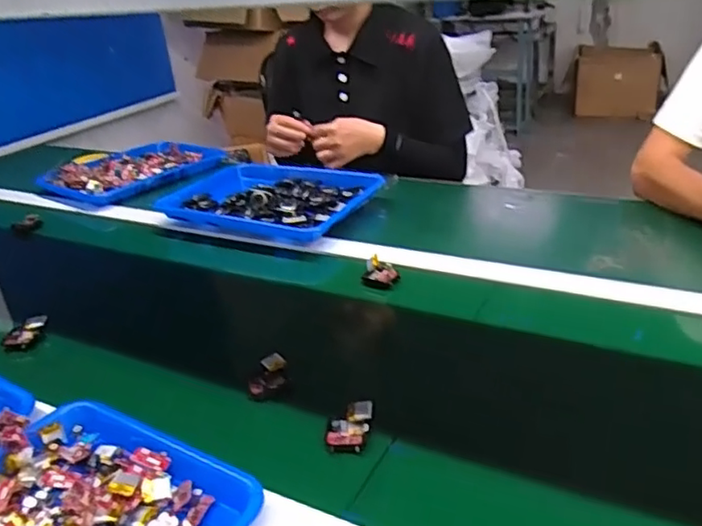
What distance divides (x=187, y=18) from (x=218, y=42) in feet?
0.95

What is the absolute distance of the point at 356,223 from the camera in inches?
39.72

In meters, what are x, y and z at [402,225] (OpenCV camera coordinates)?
(0.087, -0.062, 1.006)

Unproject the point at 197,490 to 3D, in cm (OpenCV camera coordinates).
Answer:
(-12.2, 18.2, 48.3)

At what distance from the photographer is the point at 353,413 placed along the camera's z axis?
0.54 meters

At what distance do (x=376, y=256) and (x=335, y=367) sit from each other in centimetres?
61.3

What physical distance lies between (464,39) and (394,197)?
2.515 feet

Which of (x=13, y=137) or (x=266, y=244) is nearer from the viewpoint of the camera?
(x=266, y=244)

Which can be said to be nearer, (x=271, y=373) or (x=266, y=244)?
(x=271, y=373)

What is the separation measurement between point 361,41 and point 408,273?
0.56 metres

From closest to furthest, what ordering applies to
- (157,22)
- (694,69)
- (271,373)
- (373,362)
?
1. (271,373)
2. (694,69)
3. (373,362)
4. (157,22)

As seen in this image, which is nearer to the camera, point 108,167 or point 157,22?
point 108,167

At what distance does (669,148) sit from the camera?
2.939 feet

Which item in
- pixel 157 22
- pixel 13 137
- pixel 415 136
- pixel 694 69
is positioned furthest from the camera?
pixel 157 22

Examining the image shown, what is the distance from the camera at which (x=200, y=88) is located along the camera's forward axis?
2.38 meters

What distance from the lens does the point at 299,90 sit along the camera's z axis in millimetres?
1204

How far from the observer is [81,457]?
0.52 metres

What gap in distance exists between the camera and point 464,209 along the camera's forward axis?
0.99m

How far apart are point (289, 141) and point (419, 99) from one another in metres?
0.25

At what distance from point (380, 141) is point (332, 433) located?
0.66m

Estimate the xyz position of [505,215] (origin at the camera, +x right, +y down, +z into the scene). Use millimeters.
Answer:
(246, -76, 956)

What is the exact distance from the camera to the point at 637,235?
0.84 m

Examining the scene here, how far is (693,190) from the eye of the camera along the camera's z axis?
0.82 metres
